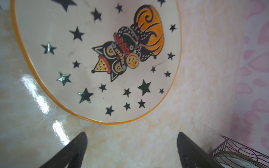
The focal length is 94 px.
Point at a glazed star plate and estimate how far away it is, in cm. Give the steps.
Location: (87, 58)
Endpoints: (26, 62), (179, 62)
Apparent span = 179 - 26 = 153 px
Real span ≈ 21.9 cm
Depth = focal length * real span / apparent span = 94 * 21.9 / 153 = 13.5 cm
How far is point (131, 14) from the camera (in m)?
0.140
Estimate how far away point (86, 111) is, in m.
0.126
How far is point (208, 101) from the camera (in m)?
0.323
